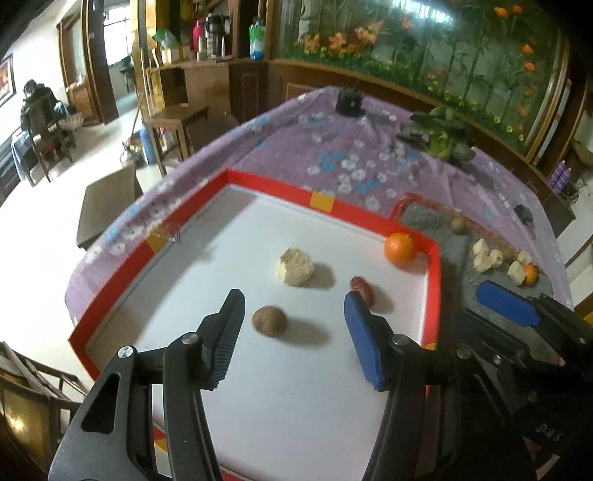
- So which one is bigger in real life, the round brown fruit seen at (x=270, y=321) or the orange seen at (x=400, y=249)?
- The orange.
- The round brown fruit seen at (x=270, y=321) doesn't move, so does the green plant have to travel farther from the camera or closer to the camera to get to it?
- Closer.
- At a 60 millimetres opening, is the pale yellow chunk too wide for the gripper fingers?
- No.
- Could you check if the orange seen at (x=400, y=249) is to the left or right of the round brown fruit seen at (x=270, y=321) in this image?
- Right.
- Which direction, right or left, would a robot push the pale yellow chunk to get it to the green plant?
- Right.
